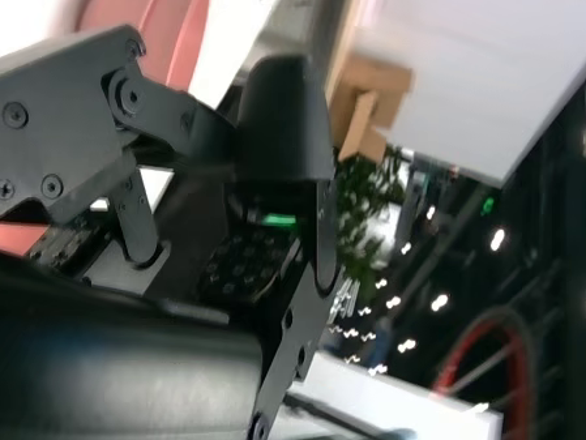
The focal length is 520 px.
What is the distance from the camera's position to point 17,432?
0.06 metres

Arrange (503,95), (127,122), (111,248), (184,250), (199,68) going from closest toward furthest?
(127,122) < (111,248) < (199,68) < (184,250) < (503,95)

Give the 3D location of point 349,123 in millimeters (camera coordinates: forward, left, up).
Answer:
(2315, -249, 432)

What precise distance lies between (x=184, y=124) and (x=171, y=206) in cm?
94.9

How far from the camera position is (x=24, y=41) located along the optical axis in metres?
0.29

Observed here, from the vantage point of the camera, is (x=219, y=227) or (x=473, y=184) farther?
(x=473, y=184)

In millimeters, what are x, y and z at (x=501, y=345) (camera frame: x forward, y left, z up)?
(3727, -1493, -897)

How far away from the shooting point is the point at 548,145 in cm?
426.8

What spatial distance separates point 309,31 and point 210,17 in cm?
154.2

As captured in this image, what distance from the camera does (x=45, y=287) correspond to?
61 mm

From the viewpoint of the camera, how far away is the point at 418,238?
4914mm

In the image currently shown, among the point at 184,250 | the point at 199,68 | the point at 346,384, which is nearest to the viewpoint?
the point at 199,68

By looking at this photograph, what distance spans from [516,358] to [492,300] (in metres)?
0.73

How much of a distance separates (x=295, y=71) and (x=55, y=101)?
7.3 cm

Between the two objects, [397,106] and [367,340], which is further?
[367,340]

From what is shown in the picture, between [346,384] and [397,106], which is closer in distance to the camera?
[346,384]

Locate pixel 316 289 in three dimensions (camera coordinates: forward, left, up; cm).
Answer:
(13.4, -0.6, -1.8)

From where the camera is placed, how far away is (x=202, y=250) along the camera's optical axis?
100.0 centimetres

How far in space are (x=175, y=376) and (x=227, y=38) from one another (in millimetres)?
693

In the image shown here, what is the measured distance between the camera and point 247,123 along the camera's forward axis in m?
0.14

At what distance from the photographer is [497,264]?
4.34 m

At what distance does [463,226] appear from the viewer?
4879mm

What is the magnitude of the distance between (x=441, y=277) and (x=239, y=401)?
5.06m
